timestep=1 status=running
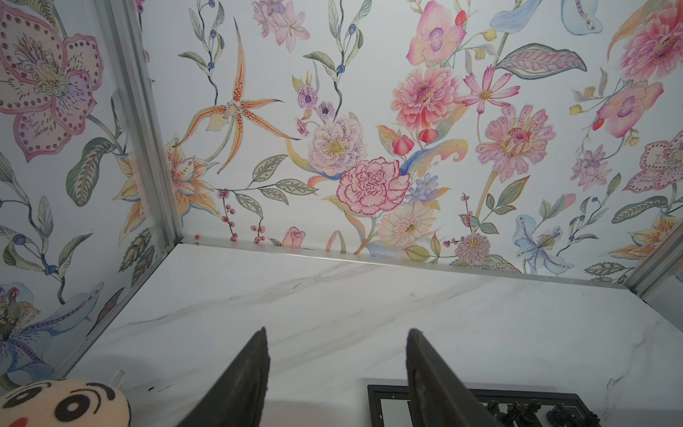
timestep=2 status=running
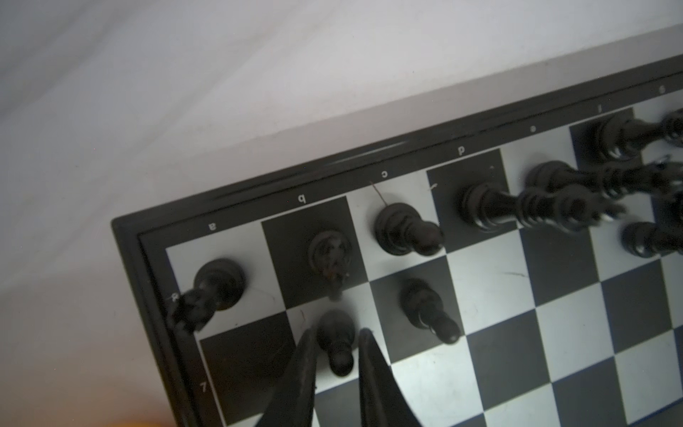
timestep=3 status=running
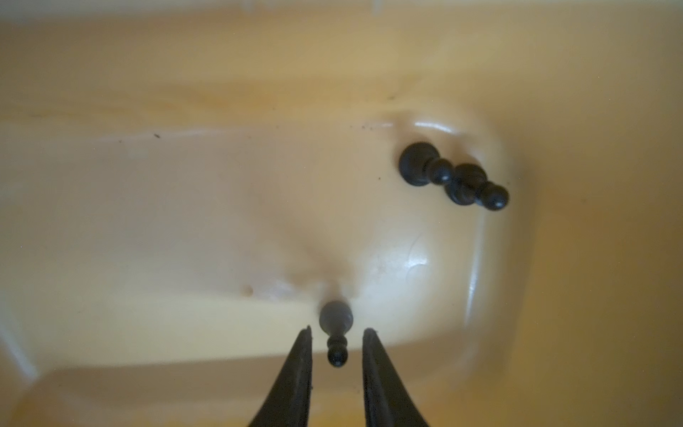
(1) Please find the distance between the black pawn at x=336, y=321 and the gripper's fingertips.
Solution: Looks like 1.3 cm.
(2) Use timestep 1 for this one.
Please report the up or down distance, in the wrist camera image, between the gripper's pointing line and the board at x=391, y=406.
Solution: Target offset 26.2 cm down.
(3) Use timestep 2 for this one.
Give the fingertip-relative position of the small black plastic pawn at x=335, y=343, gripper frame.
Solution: Approximately 0.0 cm left, 0.9 cm up and 0.5 cm back.
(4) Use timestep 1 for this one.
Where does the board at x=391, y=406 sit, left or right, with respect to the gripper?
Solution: Looks like right.
